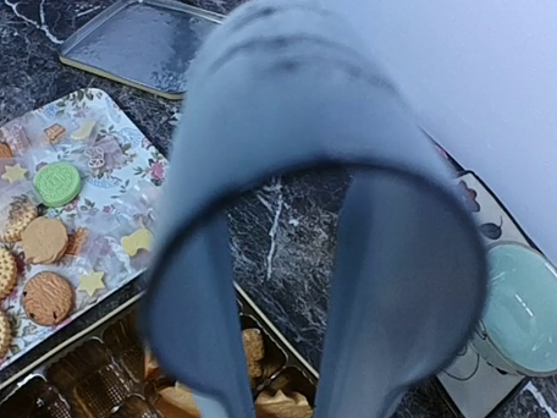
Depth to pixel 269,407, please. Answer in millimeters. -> 238
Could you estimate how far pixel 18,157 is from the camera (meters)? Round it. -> 0.34
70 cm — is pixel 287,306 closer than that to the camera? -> yes
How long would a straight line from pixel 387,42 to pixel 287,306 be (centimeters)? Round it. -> 37
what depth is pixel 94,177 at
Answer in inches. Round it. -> 14
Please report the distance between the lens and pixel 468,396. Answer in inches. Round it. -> 11
